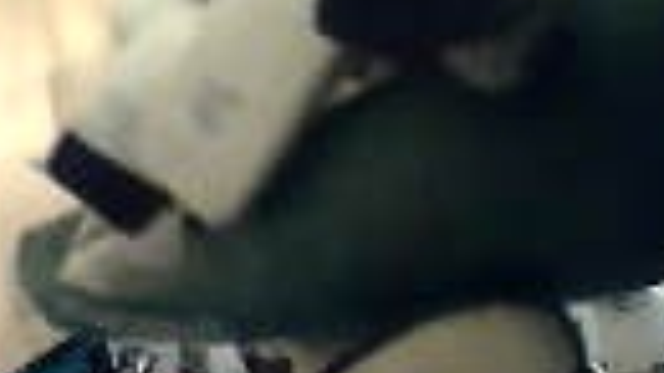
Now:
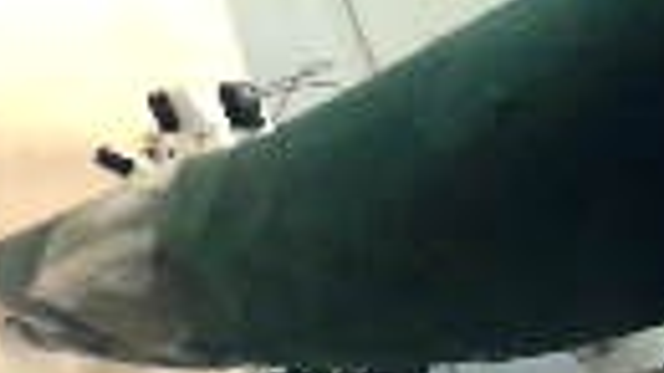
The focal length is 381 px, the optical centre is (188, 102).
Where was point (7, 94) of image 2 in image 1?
out of view
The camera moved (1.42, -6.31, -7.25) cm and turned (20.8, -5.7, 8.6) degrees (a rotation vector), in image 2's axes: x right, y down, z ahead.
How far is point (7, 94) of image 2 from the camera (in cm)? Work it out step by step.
Match in image 1: out of view, so can't triangulate
Depth by eye ≈ 44.6 cm
